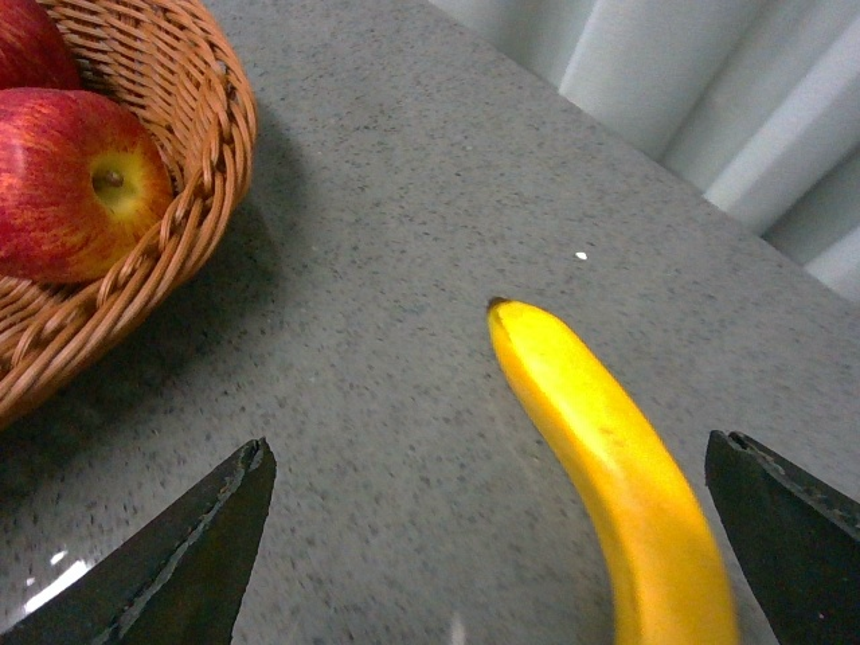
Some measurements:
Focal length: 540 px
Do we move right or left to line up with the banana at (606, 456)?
right
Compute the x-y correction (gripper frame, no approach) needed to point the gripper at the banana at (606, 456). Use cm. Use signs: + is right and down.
5.8, 7.1
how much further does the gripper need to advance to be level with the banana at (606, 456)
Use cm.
7.3
